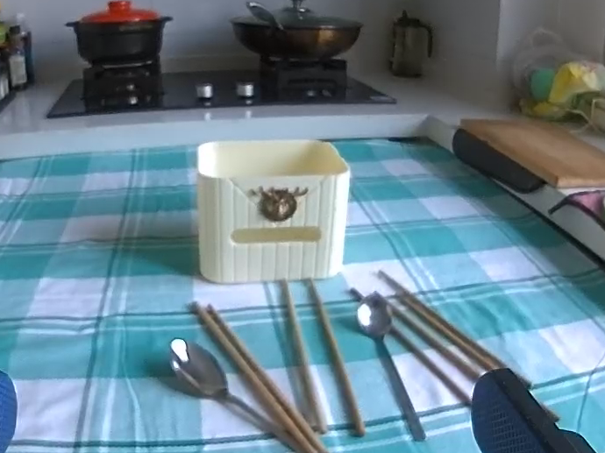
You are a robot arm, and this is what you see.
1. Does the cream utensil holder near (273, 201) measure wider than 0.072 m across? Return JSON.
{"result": true}
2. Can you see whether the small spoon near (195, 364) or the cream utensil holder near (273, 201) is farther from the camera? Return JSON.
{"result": "cream utensil holder"}
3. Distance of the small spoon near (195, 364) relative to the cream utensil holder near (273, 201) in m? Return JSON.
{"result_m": 0.192}
